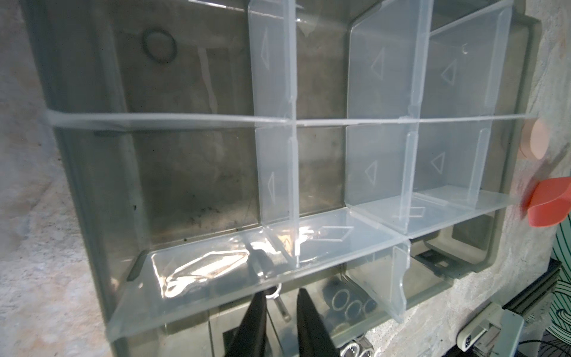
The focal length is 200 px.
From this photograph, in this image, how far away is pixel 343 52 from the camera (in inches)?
5.66

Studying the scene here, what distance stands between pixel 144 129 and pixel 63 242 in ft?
0.225

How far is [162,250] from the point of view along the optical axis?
0.117 meters

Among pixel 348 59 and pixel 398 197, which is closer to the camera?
pixel 398 197

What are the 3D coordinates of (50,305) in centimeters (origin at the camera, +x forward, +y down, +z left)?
(10.6, 6.0, 12.2)

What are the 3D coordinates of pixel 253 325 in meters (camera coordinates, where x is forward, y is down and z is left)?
(0.070, 0.047, 0.010)

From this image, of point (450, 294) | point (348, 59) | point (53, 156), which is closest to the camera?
point (53, 156)

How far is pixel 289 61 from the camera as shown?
7.5 cm

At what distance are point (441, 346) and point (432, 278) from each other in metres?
0.223

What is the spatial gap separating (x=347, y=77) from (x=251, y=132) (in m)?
0.083

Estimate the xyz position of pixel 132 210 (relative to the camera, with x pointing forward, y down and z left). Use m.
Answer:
(0.109, 0.014, 0.081)

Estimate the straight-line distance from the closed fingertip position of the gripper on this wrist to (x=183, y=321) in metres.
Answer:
0.082

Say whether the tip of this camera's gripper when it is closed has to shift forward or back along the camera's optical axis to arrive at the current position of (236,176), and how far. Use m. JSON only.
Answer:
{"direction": "forward", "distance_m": 0.035}

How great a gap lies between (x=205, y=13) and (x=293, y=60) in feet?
0.227

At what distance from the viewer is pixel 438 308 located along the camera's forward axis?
0.888 ft

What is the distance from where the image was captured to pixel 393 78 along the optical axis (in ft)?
0.380

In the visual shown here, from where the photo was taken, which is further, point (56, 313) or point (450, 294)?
point (450, 294)

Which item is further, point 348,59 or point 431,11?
point 348,59

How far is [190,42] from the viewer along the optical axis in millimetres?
107

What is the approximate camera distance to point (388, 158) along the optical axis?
0.124 meters

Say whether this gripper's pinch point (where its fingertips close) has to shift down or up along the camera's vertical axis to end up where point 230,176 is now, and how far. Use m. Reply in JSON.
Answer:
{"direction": "up", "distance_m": 0.055}

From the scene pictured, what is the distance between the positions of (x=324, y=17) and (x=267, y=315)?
0.195 m

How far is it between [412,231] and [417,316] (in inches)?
8.32

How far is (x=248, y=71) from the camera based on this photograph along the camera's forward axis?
4.75 inches

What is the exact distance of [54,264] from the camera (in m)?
0.103

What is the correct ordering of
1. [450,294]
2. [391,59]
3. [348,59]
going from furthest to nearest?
[450,294] → [348,59] → [391,59]

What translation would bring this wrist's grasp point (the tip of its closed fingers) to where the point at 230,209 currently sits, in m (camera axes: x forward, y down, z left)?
(0.038, -0.035, 0.033)
